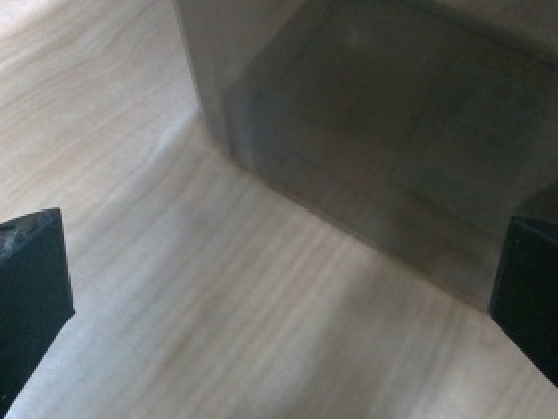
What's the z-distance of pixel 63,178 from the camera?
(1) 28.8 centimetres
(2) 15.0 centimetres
(2)
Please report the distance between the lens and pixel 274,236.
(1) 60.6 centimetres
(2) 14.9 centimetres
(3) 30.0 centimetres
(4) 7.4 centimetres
(2)
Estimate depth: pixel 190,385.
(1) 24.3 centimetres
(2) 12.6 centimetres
(2)
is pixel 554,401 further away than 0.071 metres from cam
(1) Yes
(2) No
(1)
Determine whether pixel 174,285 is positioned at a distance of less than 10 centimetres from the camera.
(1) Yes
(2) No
(2)
